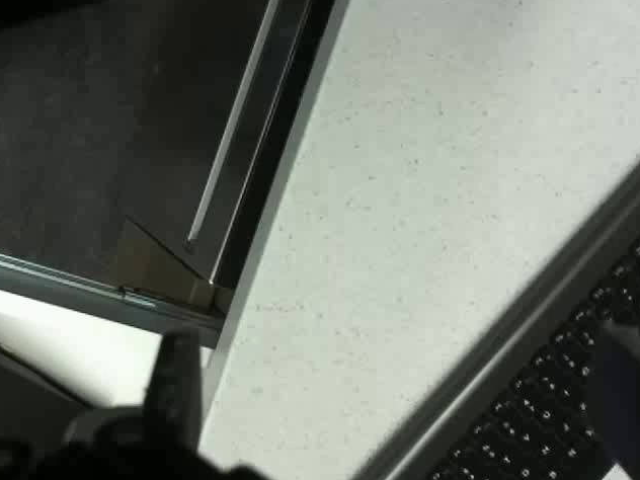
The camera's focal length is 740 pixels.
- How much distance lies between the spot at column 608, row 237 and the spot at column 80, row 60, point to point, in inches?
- 37.8 inches
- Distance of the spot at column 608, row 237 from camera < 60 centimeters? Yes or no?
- yes
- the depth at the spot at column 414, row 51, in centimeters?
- 43.9 centimeters
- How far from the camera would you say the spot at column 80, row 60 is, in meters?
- 1.198 meters
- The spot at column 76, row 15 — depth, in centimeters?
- 118.9 centimeters
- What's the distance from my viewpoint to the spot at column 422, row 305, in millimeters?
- 466 millimeters
